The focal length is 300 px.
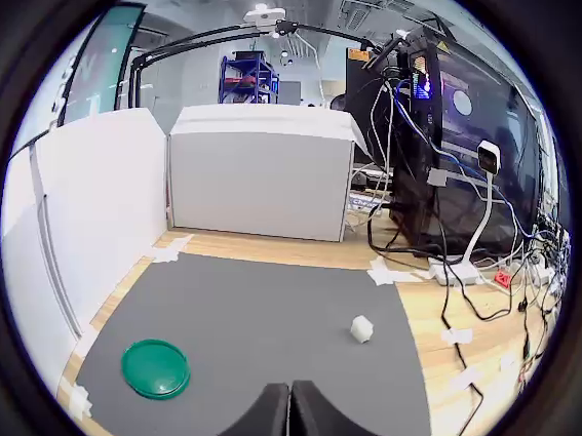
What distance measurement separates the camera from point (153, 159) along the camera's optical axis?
454mm

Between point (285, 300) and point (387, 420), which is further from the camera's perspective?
point (285, 300)

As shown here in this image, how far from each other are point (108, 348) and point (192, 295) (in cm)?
16.4

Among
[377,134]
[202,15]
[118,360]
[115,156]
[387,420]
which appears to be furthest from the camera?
[202,15]

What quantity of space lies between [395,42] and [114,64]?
2971 mm

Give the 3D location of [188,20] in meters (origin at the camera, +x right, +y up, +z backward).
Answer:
(-1.498, 3.018, -2.742)

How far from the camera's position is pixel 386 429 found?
6.81 inches

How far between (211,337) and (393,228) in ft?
1.561

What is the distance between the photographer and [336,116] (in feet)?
1.651

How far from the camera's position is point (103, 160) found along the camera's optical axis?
0.982ft

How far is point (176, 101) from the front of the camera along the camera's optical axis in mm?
3906

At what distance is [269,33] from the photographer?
0.444 metres

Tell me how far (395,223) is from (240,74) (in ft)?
14.307

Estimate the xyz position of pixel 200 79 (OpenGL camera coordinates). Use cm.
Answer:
(-143.5, 226.5, -389.2)

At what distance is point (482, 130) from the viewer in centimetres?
40.0

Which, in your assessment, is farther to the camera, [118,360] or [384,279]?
[384,279]

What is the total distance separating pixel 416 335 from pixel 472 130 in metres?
0.388

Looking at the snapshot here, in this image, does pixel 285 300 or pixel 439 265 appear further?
pixel 439 265

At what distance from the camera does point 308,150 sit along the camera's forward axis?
0.482 meters

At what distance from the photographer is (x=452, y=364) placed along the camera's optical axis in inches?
9.51

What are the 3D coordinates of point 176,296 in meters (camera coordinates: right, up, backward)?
(-0.156, -0.106, -0.356)

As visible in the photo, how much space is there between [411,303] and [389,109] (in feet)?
1.375

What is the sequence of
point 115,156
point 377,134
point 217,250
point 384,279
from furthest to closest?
point 377,134 → point 217,250 → point 384,279 → point 115,156
